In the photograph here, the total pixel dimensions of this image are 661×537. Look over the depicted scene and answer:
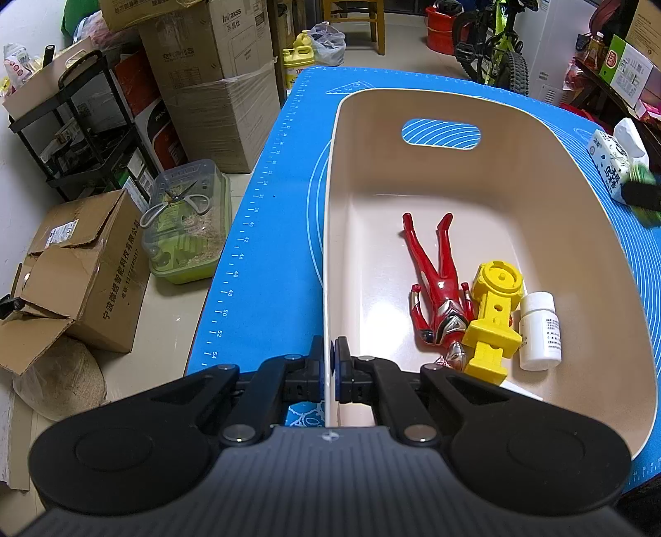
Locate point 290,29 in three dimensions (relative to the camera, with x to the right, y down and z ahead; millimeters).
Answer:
(-201, -1194, 1171)

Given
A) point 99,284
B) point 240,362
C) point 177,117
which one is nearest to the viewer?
point 240,362

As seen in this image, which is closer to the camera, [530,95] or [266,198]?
[266,198]

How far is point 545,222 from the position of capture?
0.771 feet

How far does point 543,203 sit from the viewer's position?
234 millimetres

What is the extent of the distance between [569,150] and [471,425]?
0.547m

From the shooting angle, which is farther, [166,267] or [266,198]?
[166,267]

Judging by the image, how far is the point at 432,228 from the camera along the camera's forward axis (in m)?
0.293

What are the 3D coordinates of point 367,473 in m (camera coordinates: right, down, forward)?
(0.007, 0.038, 0.048)

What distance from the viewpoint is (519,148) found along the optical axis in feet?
0.801

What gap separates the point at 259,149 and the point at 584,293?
105.2cm

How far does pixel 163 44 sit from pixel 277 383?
0.922 m

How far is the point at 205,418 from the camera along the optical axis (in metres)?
0.064

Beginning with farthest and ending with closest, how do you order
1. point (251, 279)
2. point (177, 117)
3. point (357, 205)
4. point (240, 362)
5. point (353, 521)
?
point (177, 117), point (357, 205), point (251, 279), point (240, 362), point (353, 521)

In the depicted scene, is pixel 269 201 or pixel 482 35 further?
pixel 482 35

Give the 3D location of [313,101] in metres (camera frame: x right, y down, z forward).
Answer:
(-0.028, -0.262, 0.428)

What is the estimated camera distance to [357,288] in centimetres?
26.1

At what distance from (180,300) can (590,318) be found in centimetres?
84.5

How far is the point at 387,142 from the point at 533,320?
0.671 feet

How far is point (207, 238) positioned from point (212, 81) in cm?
44.9

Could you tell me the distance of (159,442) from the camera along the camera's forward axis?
0.165 feet

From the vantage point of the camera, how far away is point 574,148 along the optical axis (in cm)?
38.1

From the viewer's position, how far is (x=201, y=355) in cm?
23.6
